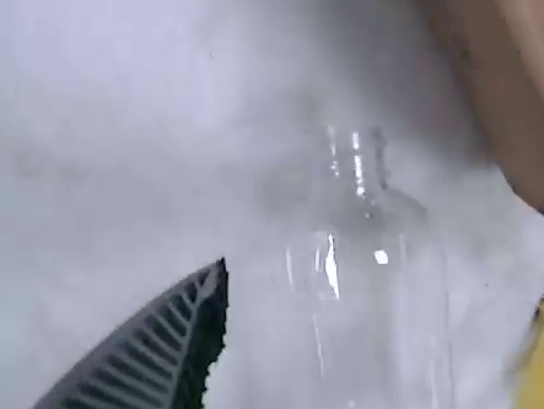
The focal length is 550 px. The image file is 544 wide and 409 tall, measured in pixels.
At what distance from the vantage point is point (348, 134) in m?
0.14

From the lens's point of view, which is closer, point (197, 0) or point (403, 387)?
point (197, 0)

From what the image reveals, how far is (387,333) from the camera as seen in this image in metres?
0.16

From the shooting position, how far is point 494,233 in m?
0.15

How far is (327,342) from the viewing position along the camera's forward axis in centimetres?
15.9

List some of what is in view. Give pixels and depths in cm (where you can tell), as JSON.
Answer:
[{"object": "clear bottle", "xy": [369, 318]}, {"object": "cardboard box", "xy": [540, 60], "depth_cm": 8.9}]

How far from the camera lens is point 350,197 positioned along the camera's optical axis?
0.15 meters

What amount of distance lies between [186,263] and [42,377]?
57 millimetres

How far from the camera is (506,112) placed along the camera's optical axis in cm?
11.4

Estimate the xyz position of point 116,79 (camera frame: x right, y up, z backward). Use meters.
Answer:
(-0.040, 0.032, -0.142)

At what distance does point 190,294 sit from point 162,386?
0.083 ft

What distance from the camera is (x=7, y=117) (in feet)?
0.48

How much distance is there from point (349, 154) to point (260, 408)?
8.0cm

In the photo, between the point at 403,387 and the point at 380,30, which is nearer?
the point at 380,30

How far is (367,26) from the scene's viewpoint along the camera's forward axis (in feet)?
0.45

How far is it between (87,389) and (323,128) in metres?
0.09

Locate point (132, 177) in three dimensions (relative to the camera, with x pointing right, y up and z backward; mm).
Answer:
(-38, 7, -148)
